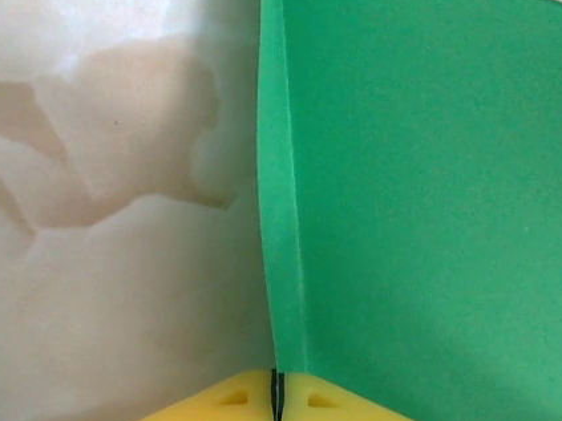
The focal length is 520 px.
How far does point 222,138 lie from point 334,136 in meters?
0.021

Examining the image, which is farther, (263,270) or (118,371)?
(263,270)

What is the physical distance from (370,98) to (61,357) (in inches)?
2.60

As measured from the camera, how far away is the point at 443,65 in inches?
3.48

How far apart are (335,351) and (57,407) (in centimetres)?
5.3

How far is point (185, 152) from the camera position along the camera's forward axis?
8.7cm

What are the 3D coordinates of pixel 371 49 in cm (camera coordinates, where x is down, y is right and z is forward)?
(-2.8, 1.6, 9.1)

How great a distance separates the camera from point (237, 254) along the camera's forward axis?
9.9 centimetres

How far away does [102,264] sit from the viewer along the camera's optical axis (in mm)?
80

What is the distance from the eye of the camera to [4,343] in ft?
0.232

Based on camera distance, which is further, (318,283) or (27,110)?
(318,283)

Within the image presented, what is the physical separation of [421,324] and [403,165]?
0.030 m

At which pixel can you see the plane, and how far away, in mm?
[456,193], 92 mm

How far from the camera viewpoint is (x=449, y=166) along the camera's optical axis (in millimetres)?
91

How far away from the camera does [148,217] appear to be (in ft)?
0.275

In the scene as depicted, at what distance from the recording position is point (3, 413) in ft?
0.236

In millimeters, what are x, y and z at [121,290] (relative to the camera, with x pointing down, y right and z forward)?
(13, -25, 83)
